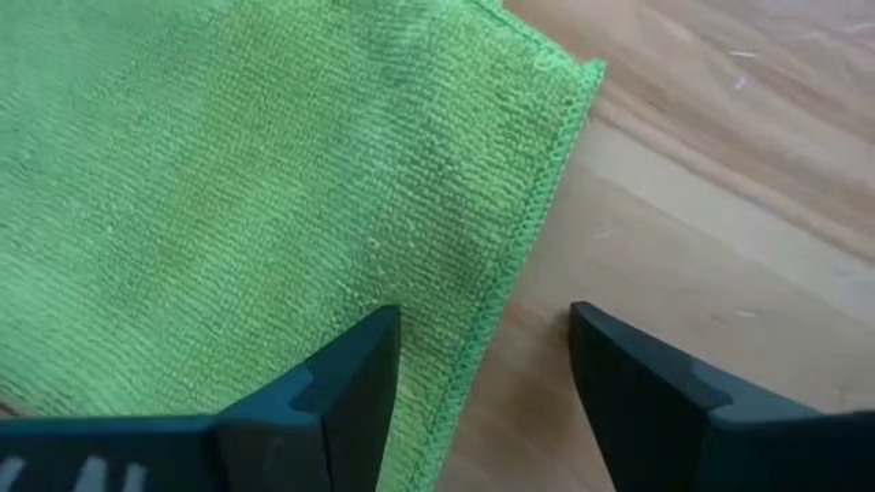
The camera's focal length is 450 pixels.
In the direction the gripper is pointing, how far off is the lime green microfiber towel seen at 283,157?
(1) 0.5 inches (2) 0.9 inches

2

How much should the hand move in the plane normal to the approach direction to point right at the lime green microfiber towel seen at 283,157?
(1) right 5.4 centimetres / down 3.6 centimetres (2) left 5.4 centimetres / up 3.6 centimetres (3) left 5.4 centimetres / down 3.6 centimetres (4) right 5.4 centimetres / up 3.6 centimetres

2

